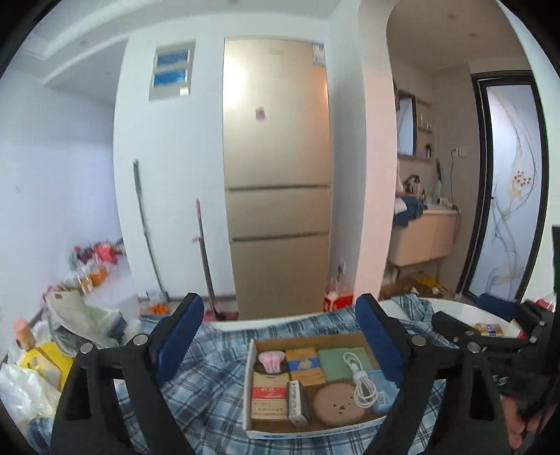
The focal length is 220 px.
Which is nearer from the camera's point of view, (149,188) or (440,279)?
(149,188)

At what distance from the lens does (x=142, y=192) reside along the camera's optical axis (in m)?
1.339

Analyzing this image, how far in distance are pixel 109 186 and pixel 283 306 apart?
3110 millimetres

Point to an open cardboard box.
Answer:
[266, 434]

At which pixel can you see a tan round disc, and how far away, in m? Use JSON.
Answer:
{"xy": [337, 406], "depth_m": 0.234}

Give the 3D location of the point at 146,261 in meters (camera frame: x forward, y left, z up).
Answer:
(1.500, 1.085, -0.210)

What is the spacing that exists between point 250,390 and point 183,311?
250 mm

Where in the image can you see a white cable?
[361,381]

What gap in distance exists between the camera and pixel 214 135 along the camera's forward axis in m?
1.321

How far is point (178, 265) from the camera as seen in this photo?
61.61 inches

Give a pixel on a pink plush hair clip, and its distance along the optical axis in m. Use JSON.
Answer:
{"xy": [271, 360], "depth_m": 0.319}

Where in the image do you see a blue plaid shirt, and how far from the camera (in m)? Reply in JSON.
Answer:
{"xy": [210, 378], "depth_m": 0.292}

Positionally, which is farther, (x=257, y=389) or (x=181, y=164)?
(x=181, y=164)

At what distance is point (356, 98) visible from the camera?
1074mm

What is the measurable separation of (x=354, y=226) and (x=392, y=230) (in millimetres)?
312

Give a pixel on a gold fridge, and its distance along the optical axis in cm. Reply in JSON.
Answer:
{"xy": [276, 210], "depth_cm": 103.8}

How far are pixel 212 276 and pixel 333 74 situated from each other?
6.091 feet

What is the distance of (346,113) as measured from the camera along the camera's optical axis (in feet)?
4.050

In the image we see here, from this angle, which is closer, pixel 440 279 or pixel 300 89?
pixel 300 89

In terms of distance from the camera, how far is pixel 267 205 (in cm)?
102.4

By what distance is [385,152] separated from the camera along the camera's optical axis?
43.99 inches

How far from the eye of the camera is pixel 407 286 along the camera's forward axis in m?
1.813

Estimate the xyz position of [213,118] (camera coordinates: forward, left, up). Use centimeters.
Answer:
(127.8, 46.1, 81.6)
